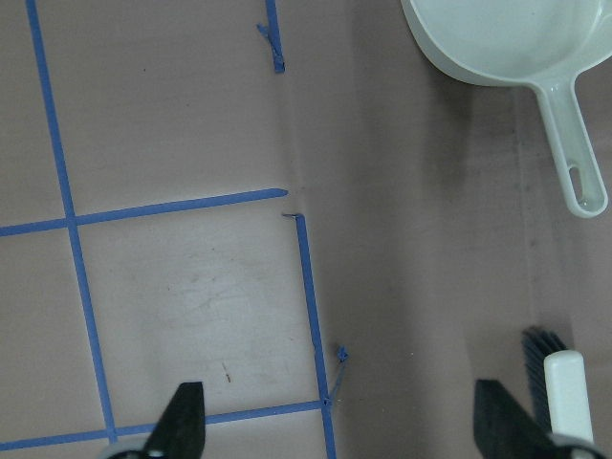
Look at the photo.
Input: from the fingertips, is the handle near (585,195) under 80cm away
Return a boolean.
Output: True
